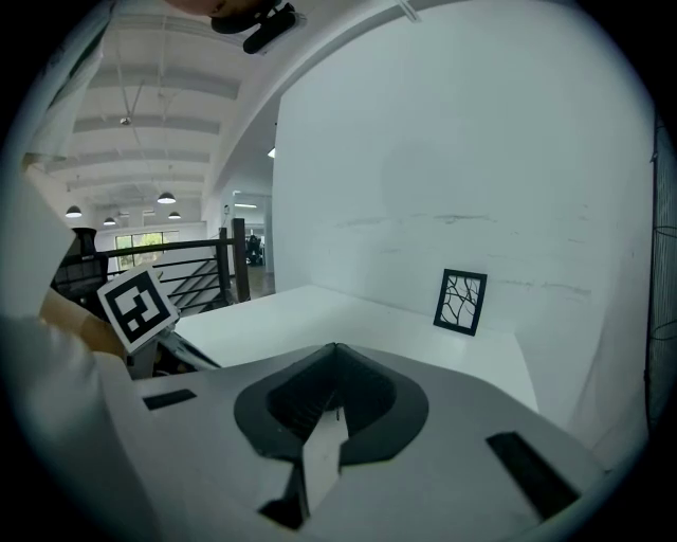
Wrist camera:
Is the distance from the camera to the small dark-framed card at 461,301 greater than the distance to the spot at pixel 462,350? yep
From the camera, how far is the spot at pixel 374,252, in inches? 20.8 inches
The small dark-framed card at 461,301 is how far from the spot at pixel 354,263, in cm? 36.9 centimeters
